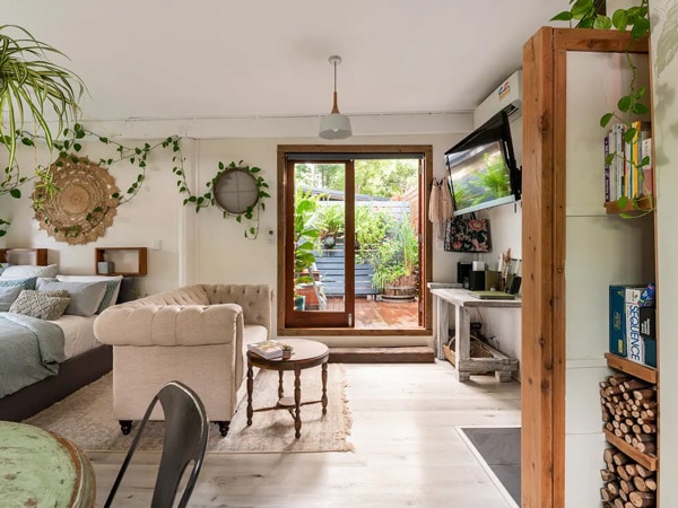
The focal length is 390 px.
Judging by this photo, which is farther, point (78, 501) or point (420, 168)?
point (420, 168)

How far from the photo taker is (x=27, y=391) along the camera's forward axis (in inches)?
108

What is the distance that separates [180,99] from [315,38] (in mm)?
1838

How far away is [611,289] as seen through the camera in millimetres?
1424

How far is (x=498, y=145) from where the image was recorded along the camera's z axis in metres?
3.10

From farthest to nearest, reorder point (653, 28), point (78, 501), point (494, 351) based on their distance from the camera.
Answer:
1. point (494, 351)
2. point (653, 28)
3. point (78, 501)

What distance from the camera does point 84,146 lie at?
453cm

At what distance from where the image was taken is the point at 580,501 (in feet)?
4.78

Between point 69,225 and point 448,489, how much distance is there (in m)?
4.72

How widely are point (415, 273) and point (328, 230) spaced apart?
1.19 metres

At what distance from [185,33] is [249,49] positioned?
1.45ft

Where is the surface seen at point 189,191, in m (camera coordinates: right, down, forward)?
(-1.72, -0.72, 4.48)

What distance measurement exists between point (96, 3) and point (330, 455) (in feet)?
10.1

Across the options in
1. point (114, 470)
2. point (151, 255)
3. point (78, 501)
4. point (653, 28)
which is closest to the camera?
point (78, 501)

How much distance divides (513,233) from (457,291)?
2.58ft

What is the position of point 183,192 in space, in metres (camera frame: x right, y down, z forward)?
(-1.79, -0.71, 4.49)

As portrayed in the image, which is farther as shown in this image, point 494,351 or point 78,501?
point 494,351

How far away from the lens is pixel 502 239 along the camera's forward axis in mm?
3865

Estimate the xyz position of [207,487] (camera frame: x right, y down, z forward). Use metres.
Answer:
(-0.68, 1.20, 2.01)

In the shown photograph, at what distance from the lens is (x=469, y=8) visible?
95.0 inches

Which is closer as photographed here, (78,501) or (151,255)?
(78,501)

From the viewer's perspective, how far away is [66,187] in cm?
452

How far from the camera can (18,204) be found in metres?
4.55
